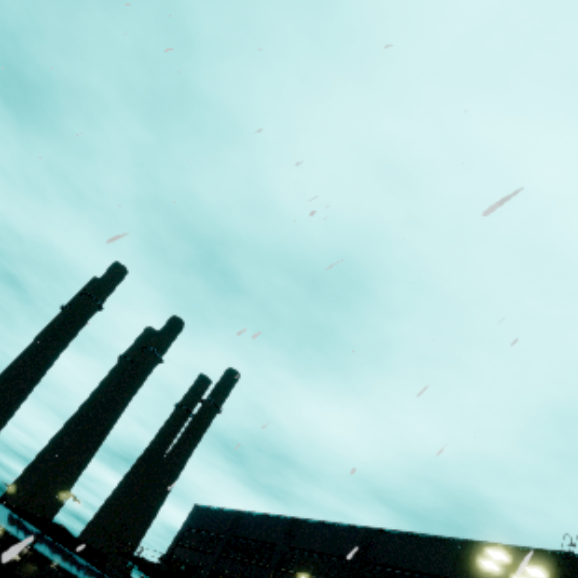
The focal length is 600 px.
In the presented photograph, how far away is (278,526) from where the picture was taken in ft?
151

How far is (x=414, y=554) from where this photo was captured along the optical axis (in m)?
34.8

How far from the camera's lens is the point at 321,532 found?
42064mm

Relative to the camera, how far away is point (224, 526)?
51.4 meters
